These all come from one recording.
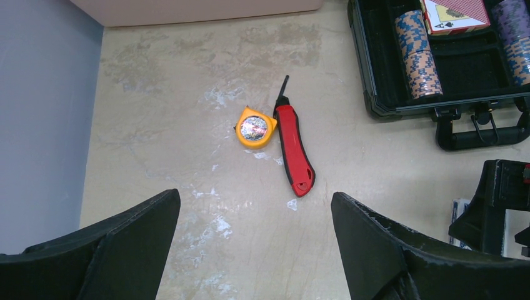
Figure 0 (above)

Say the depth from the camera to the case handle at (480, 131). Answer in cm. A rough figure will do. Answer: Around 39 cm.
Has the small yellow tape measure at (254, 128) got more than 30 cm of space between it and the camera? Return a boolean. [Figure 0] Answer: True
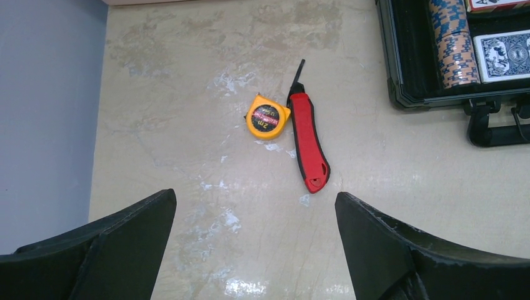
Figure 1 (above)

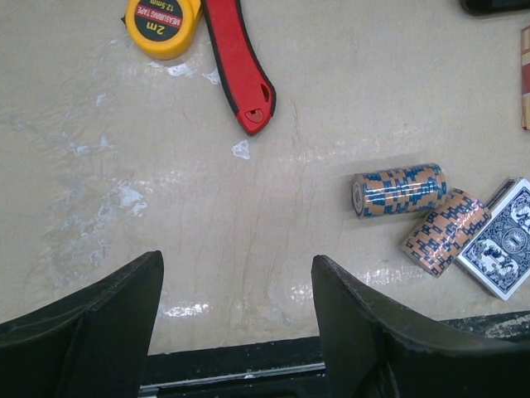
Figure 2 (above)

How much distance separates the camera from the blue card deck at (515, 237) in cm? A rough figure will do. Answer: Around 32 cm.
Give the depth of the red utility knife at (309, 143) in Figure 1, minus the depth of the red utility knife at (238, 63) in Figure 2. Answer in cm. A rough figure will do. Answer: 8 cm.
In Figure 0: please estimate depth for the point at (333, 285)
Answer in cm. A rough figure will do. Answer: Around 38 cm.
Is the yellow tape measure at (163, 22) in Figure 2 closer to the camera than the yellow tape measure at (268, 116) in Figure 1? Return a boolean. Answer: True
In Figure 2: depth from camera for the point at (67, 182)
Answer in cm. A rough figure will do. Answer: Around 32 cm.
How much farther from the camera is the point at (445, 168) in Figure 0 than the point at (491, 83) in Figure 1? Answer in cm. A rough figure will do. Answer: 6 cm.
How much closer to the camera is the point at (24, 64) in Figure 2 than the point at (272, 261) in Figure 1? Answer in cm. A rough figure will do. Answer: 7 cm.
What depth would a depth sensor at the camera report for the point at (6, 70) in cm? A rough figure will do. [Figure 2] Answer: Around 31 cm.
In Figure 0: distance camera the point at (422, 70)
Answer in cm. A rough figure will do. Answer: Around 39 cm.
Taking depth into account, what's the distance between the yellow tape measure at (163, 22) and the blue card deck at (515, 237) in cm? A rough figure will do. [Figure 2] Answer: Around 35 cm.
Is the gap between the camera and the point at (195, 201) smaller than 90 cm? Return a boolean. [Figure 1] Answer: True
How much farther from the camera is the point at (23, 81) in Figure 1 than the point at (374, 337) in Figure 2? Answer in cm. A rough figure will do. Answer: 28 cm.
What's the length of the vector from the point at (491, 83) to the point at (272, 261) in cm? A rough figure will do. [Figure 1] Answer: Around 37 cm.
